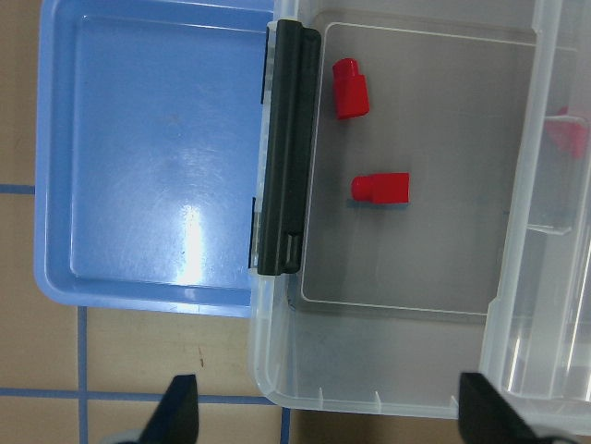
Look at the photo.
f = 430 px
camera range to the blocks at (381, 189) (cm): 44
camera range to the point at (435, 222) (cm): 48
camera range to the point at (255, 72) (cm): 46
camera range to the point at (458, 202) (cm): 48
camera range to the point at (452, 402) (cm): 34
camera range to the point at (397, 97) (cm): 47
